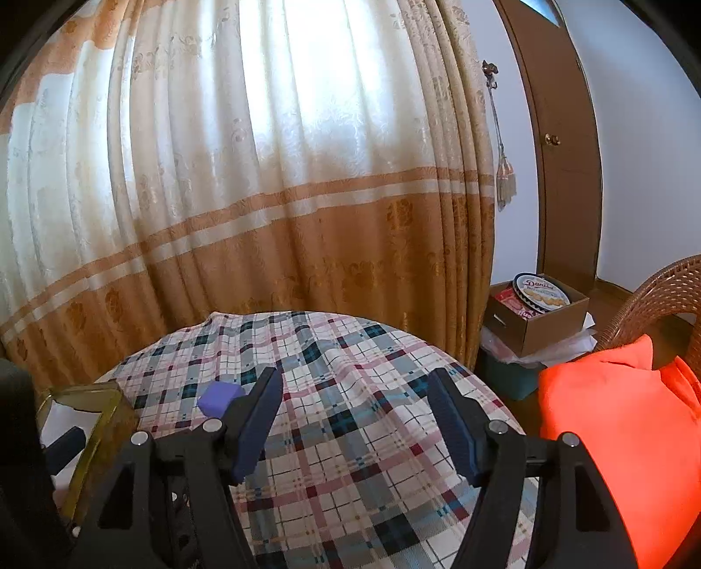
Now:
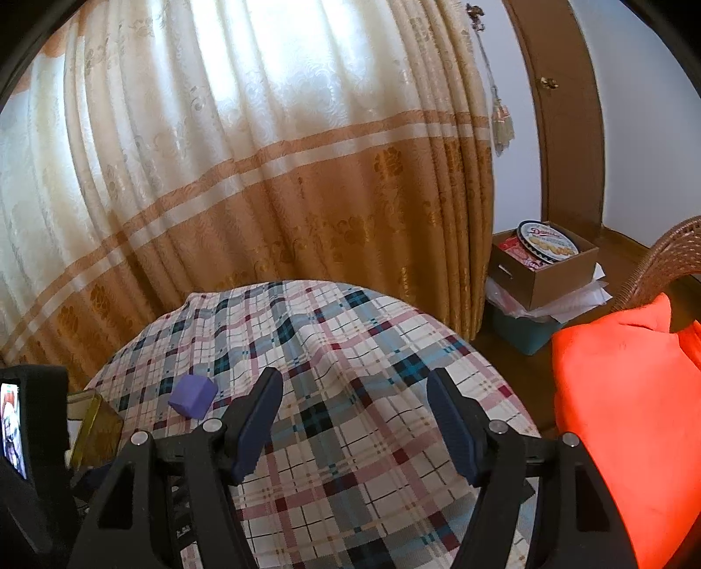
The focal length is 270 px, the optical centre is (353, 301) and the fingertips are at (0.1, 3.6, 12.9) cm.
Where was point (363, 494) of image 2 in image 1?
[386, 479]
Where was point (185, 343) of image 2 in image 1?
[209, 355]
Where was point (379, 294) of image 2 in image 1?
[393, 329]
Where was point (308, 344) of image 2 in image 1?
[333, 364]
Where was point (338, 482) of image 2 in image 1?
[364, 471]
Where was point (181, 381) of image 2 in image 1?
[209, 387]
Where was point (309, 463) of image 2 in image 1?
[337, 457]
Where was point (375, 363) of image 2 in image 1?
[393, 381]
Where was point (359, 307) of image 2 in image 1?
[377, 337]
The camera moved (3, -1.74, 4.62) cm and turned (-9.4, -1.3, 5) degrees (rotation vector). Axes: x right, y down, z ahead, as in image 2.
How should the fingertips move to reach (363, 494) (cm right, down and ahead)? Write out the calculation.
Match in image 1: (386, 479)
Lens distortion: noticeable, but triangulation still works here
Without the rotation = (386, 479) rotated by (9.4, 1.3, -5) degrees = (401, 418)
Shift in y = 418 - 494 = -76 px
Pixels from centre = 418 - 301 = 117 px
Depth = (focal length · move down - pixels from centre · move ahead) / shift = (270 · (-1.74) - 117 · 4.62) / (-76) = (-469.8 - 540.54) / (-76) = -1010.34 / (-76) = 13.3 cm
Right of the camera ≈ 0.6 cm
Down from the camera ≈ 11.7 cm
From the fingertips = (right, down, depth) - fingertips = (0.6, 11.7, 13.3) - (0.1, 3.6, 12.9) = (0.5, 8.1, 0.4) cm
Between the fingers? no
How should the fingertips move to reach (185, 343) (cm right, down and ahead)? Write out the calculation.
Match in image 1: (209, 355)
Lens distortion: too large to triangulate
Depth ≈ 29.1 cm
Right of the camera ≈ -21.3 cm
Down from the camera ≈ 5.3 cm
From the fingertips = (right, down, depth) - fingertips = (-21.3, 5.3, 29.1) - (0.1, 3.6, 12.9) = (-21.4, 1.7, 16.2) cm
Between the fingers? no
